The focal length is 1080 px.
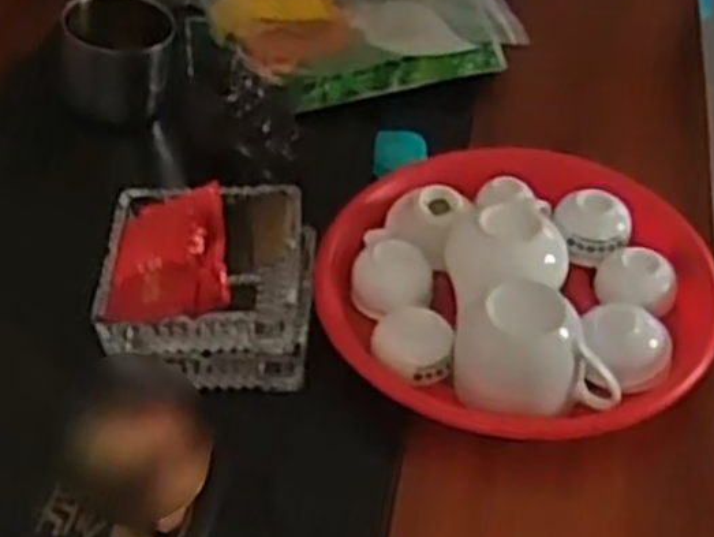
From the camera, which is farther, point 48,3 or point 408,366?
point 48,3

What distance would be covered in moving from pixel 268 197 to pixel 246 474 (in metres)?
0.177

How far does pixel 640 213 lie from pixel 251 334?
0.287 metres

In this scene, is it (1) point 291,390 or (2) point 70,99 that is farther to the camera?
(2) point 70,99

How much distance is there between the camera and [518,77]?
2.926 ft

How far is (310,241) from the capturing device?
0.717 m

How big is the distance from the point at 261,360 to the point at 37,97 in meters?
0.335

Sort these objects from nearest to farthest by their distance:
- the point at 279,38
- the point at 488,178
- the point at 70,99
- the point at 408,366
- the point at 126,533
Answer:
the point at 126,533
the point at 408,366
the point at 488,178
the point at 70,99
the point at 279,38

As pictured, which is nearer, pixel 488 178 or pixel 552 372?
pixel 552 372

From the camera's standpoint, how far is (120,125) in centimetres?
86.6

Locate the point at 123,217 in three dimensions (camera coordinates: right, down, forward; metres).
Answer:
(-0.150, -0.033, 0.694)

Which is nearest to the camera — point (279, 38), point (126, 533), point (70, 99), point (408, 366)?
point (126, 533)

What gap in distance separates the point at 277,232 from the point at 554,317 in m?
0.188

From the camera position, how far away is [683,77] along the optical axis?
1300 millimetres

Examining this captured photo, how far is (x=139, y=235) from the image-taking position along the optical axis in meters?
0.681

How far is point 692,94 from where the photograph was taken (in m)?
1.316

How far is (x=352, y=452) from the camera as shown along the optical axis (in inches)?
26.31

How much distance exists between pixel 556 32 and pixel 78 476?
29.77 inches

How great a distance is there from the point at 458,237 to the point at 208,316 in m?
0.171

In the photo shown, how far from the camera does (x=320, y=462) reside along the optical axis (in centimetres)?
66.0

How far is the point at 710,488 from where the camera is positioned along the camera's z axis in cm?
161.3

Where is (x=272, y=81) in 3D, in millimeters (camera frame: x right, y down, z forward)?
(-70, -154, 881)

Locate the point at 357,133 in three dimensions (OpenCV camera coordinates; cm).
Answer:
(0.0, -11.1, 87.7)
